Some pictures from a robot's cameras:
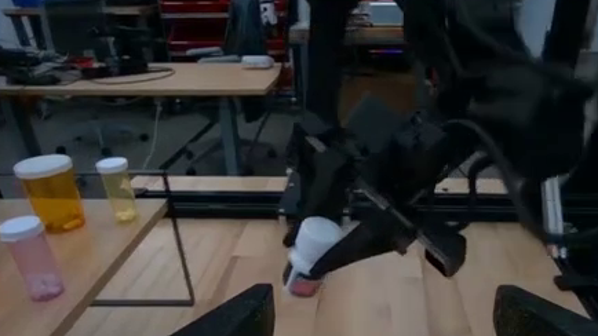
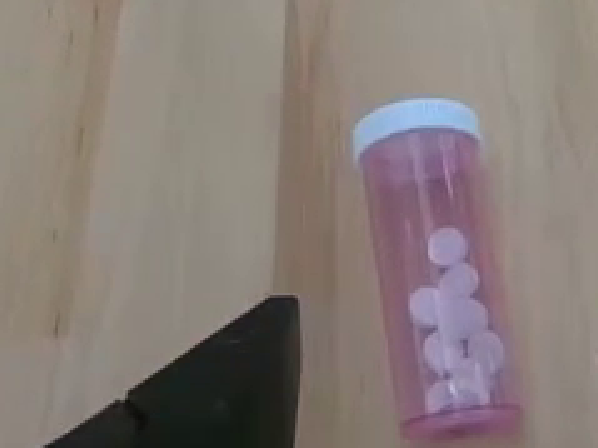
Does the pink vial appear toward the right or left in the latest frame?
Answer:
Right
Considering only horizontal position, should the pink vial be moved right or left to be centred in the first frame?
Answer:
Right
